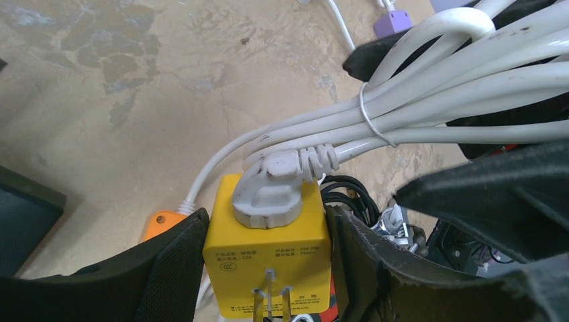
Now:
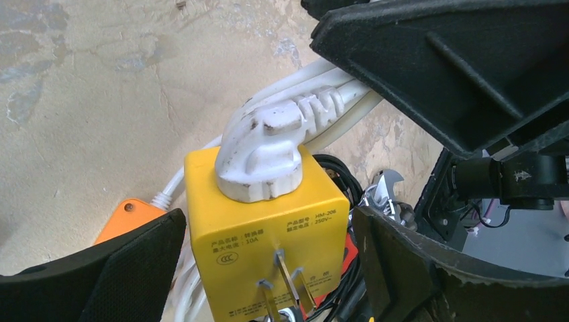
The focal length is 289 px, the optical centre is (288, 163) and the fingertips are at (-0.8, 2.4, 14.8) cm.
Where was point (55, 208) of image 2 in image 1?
[132, 201]
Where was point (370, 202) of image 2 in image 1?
[386, 223]
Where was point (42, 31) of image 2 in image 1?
[140, 55]
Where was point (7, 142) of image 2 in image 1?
[104, 141]
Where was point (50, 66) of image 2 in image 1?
[142, 83]
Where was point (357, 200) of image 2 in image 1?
[374, 220]
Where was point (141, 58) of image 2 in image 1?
[210, 82]
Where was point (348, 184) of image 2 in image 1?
[367, 205]
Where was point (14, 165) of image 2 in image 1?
[107, 160]
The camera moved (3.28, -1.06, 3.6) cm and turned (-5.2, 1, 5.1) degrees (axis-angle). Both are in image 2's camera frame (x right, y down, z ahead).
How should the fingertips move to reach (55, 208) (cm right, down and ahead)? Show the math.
Match in image 1: (132, 201)
Lens distortion: small
With the camera's turn undone = (132, 201) rotated by (5.2, -1, -5.1) degrees = (130, 189)
Shift in x = 130 − 55 = 75 px
Pixels from centre = 130 − 288 = -158 px
Depth = (focal length × move right − pixels from centre × move ahead) ÷ shift = (289 × 3.28 − (-158) × 3.6) ÷ 75 = (947.92 − (-568.8)) ÷ 75 = 1516.72 ÷ 75 = 20.2 cm
Right of the camera ≈ -16.5 cm
Down from the camera ≈ 3.2 cm
From the fingertips = (right, down, depth) − fingertips = (-16.5, 3.2, 20.2) − (-0.8, 2.4, 14.8) = (-15.7, 0.8, 5.4) cm
Would closing now pinch that exact spot? no
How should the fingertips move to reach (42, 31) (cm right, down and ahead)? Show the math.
Match in image 1: (140, 55)
Lens distortion: small
With the camera's turn undone = (140, 55) rotated by (5.2, -1, -5.1) degrees = (117, 38)
Shift in x = 117 − 42 = 75 px
Pixels from centre = 117 − 288 = -171 px
Depth = (focal length × move right − pixels from centre × move ahead) ÷ shift = (289 × 3.28 − (-171) × 3.6) ÷ 75 = (947.92 − (-615.6)) ÷ 75 = 1563.52 ÷ 75 = 20.8 cm
Right of the camera ≈ -18.0 cm
Down from the camera ≈ -9.6 cm
From the fingertips = (right, down, depth) − fingertips = (-18.0, -9.6, 20.8) − (-0.8, 2.4, 14.8) = (-17.2, -12.0, 6.0) cm
Would closing now pinch that exact spot? no
